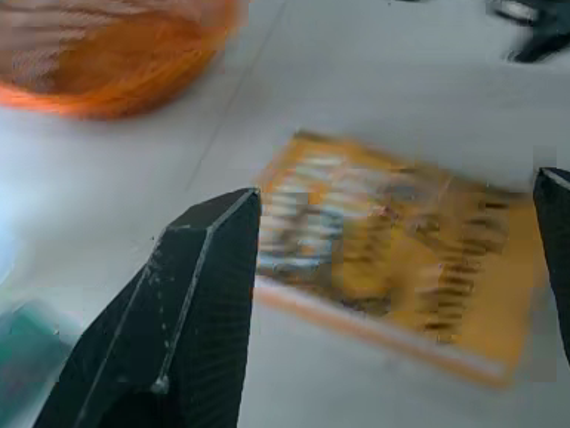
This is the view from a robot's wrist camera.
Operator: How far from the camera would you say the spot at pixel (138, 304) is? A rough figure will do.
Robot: 7 cm.
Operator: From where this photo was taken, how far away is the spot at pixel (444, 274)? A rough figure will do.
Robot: 37 cm.
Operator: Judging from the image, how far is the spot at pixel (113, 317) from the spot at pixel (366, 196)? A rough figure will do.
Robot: 37 cm.
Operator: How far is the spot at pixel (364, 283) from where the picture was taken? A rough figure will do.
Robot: 38 cm.
